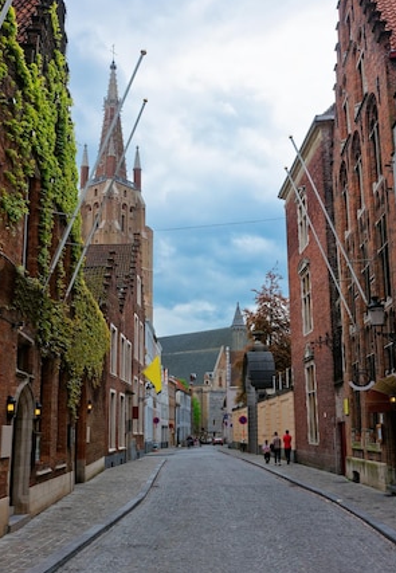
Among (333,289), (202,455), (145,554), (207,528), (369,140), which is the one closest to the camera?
(145,554)

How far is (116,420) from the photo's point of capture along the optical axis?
2872 centimetres

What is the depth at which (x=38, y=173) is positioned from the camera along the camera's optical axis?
43.6ft

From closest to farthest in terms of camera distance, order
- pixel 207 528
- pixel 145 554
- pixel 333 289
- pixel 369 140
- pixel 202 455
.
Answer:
pixel 145 554, pixel 207 528, pixel 369 140, pixel 333 289, pixel 202 455

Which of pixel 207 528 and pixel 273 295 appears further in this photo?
pixel 273 295

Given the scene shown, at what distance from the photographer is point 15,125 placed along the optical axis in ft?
36.8

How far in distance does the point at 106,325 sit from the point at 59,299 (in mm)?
9537

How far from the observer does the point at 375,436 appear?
1881 cm

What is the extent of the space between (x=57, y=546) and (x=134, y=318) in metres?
27.1

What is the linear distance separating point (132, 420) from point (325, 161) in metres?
16.3

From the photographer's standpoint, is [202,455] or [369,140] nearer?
[369,140]

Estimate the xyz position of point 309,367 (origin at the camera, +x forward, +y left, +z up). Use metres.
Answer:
(28.71, -4.56, -3.30)

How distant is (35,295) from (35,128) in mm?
3047

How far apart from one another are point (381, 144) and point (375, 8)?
3.83 metres

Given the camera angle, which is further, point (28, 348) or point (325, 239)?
point (325, 239)

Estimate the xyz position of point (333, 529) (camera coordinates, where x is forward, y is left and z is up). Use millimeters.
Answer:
(11391, -2196, -3940)

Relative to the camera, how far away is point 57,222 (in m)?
15.4

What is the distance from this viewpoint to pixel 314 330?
90.7 ft

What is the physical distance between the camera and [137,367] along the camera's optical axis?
3732cm

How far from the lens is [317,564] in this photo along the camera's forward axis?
8474mm

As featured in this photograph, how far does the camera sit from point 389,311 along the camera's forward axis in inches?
665

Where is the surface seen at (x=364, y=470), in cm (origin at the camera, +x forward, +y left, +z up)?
(1943, -460, -508)

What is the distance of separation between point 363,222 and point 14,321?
12043mm
